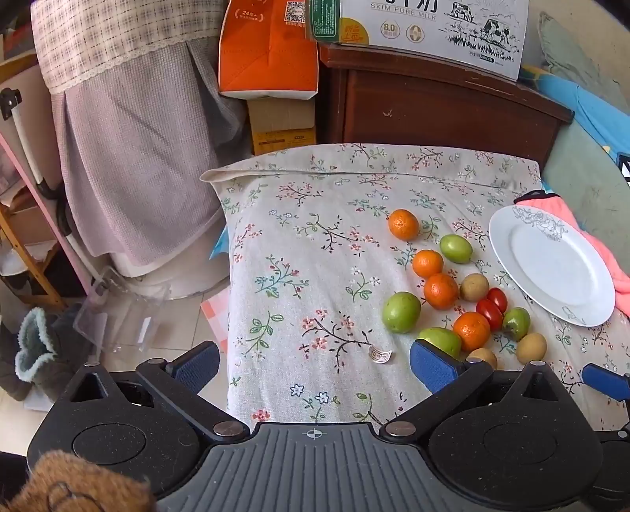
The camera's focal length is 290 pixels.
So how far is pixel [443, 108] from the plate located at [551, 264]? 28.0 centimetres.
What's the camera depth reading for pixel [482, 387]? 7.7 centimetres.
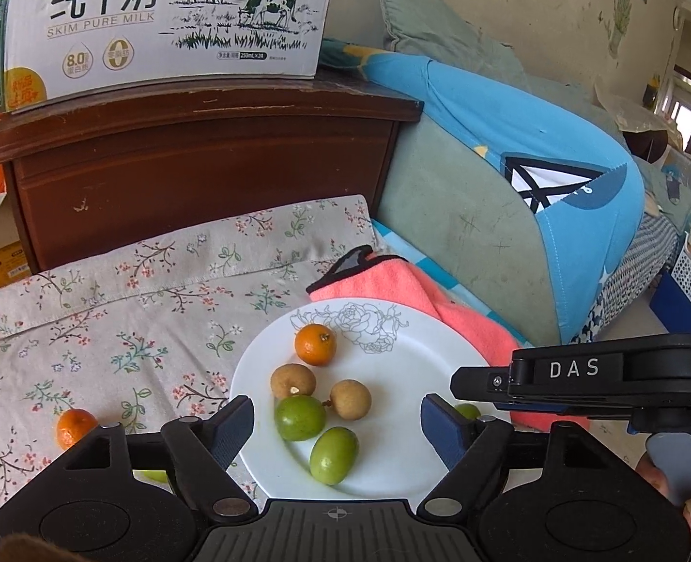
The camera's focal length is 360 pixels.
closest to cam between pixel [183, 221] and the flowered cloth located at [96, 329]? The flowered cloth located at [96, 329].
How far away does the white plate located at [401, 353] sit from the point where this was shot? 29.0 centimetres.
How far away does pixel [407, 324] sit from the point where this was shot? 30.7 centimetres.
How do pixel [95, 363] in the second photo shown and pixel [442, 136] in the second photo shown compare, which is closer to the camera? Pixel [95, 363] in the second photo shown.
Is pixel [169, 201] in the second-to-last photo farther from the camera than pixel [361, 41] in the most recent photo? No.
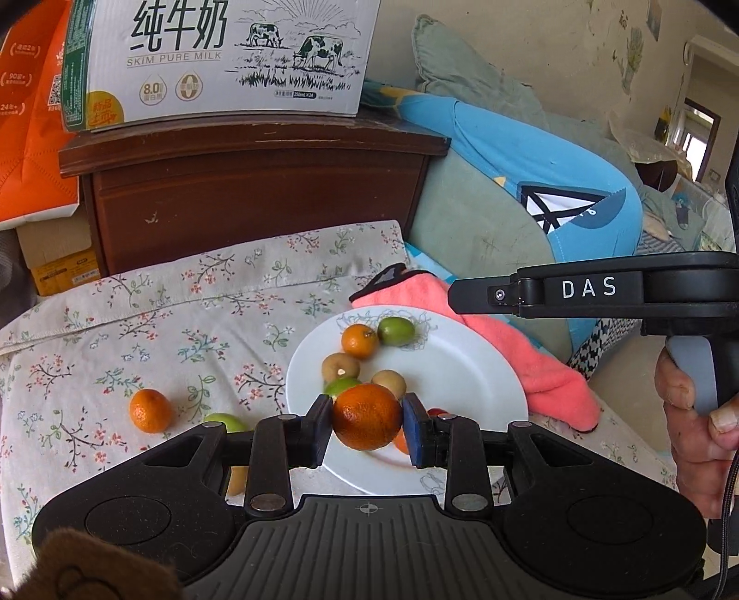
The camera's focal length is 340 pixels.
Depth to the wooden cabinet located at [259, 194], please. 35.9 centimetres.
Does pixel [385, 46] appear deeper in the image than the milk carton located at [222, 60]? Yes.
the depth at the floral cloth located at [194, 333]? 29.7 centimetres.
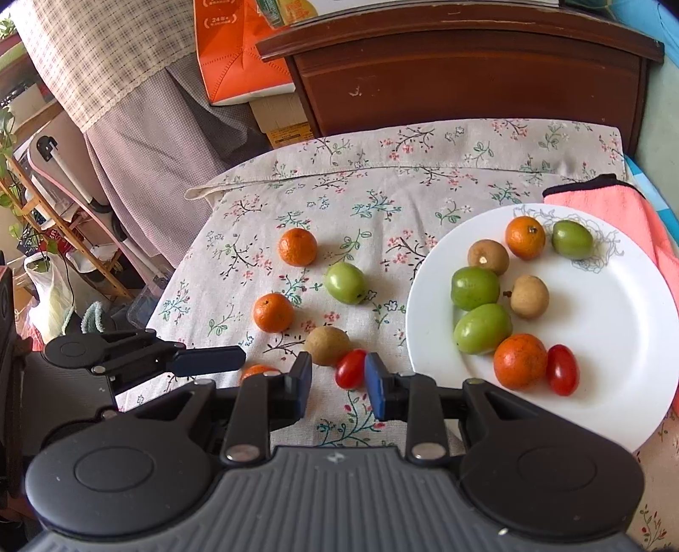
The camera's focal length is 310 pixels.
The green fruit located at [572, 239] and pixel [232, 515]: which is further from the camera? The green fruit located at [572, 239].
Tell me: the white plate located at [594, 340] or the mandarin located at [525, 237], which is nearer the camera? The white plate.
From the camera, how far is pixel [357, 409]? 18.2 centimetres.
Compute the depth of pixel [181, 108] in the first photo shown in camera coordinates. 38.2 centimetres.
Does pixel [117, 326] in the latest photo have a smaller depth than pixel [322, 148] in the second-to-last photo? No.
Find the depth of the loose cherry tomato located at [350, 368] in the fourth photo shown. 18.4 centimetres.
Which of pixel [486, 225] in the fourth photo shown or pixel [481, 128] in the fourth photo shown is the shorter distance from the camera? Pixel [486, 225] in the fourth photo shown.
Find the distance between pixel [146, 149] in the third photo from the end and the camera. 27.9 centimetres.
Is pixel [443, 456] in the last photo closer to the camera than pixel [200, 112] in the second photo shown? Yes.
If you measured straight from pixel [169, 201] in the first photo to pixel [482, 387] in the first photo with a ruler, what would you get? 54.4 centimetres.
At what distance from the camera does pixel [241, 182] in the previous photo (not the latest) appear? 33.7 centimetres.
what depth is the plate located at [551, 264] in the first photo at 27.7 centimetres.
